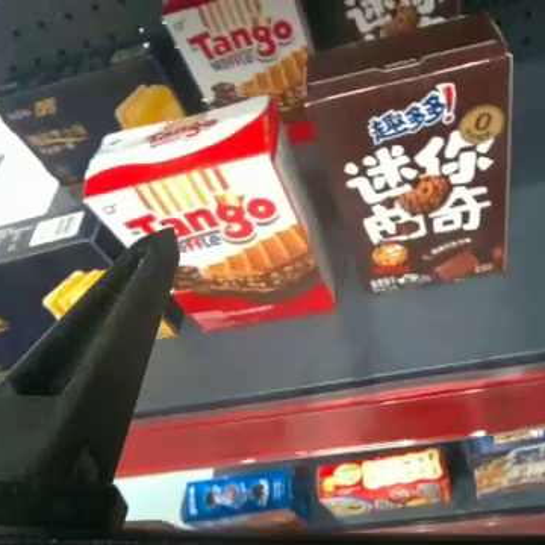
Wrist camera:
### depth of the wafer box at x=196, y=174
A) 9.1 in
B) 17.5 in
A) 9.1 in

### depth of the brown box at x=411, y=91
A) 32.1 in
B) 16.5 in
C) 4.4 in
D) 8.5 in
D) 8.5 in

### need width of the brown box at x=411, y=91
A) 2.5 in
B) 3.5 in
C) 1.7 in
B) 3.5 in

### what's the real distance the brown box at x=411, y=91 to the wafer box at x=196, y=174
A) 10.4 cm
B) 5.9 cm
A) 10.4 cm

